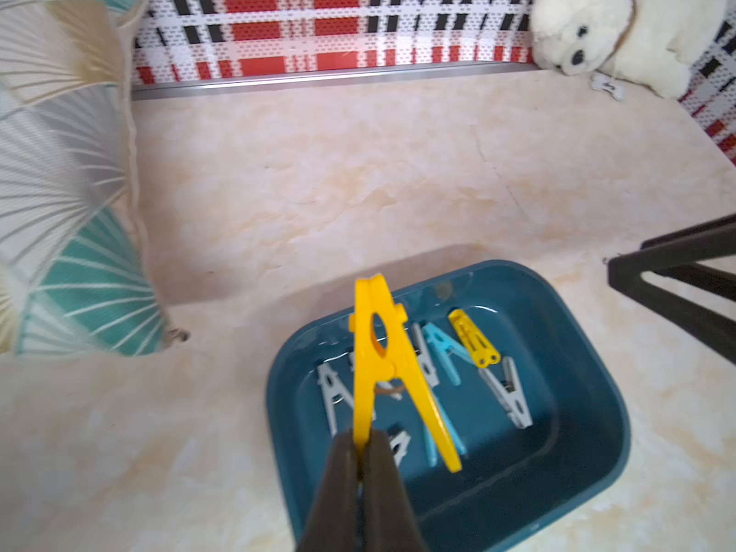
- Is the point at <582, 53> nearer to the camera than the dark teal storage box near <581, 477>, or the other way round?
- The dark teal storage box near <581, 477>
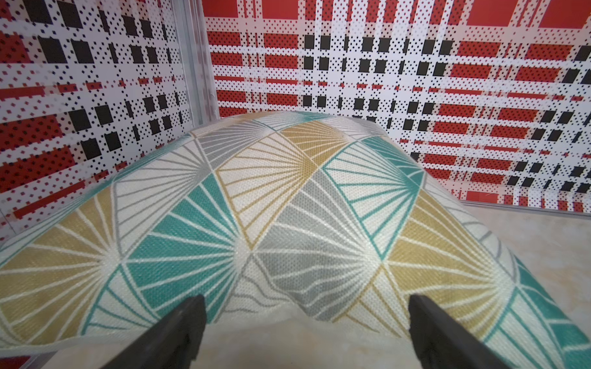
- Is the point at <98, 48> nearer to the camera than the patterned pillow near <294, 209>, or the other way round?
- The patterned pillow near <294, 209>
